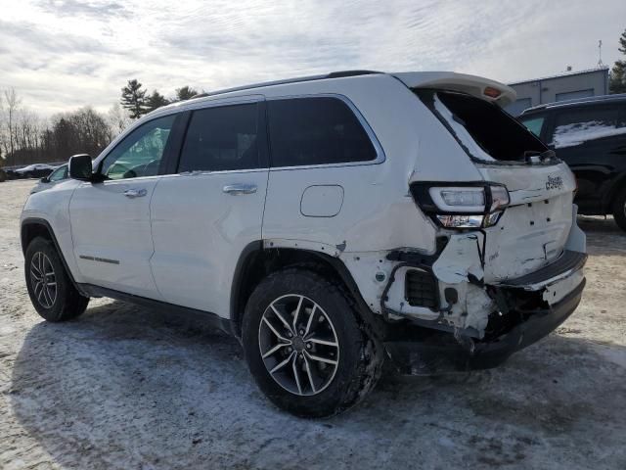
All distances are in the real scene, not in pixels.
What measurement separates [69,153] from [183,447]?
7586cm

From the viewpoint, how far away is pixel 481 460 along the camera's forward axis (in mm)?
2539

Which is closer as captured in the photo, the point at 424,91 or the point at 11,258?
the point at 424,91

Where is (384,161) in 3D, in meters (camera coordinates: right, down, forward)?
(0.37, -0.38, 2.66)

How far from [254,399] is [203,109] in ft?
6.70

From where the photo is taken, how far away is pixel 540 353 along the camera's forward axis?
3.73 meters

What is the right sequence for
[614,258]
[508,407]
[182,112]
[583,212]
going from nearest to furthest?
[508,407] < [182,112] < [614,258] < [583,212]

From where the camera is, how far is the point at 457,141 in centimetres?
257

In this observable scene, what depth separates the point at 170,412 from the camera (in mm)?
3162

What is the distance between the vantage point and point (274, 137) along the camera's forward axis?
3221mm

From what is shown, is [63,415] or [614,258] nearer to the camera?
[63,415]

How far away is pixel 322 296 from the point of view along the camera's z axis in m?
2.80

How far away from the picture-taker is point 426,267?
244 cm

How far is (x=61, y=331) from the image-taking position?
15.5 feet

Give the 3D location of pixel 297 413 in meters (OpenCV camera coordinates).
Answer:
(-0.09, 1.04, 3.01)

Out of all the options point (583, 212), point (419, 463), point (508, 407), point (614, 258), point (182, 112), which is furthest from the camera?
point (583, 212)

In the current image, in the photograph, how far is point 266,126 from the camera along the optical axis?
3287 mm

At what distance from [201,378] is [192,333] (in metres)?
1.00

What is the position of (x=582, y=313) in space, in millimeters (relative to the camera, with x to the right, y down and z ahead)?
(2362, 690, 4535)

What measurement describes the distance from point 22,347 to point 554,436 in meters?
4.07

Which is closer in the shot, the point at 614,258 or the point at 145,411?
the point at 145,411

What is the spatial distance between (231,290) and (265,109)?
1.18 metres

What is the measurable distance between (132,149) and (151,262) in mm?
1046
